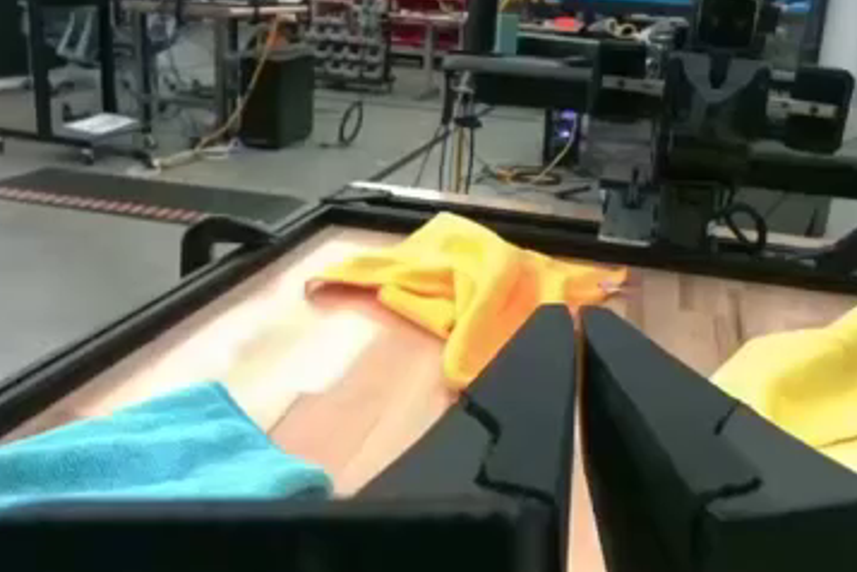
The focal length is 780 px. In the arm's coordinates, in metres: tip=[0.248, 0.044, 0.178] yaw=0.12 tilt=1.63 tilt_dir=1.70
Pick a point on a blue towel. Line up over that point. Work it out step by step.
Blue towel: pixel (178, 448)
Where the gripper would land: below the picture
Error right in the picture ≈ -0.129 m
Error up in the picture ≈ 0.163 m
Picture right, in the arm's axes = (cos(yaw), sin(yaw)) = (cos(0.12), sin(0.12)) = (0.993, 0.120)
Picture up, in the arm's axes = (-sin(yaw), cos(yaw)) = (-0.120, 0.993)
Move = error right · picture right + error up · picture up = -0.129 · (0.993, 0.120) + 0.163 · (-0.120, 0.993) = (-0.148, 0.146) m
Goal = tip + move = (0.248, 0.044) + (-0.148, 0.146) = (0.100, 0.190) m
Length of the move = √((-0.148)² + 0.146²) = 0.208 m
Lined up before the move (within 0.02 m)? 0.208 ≥ 0.02, so no
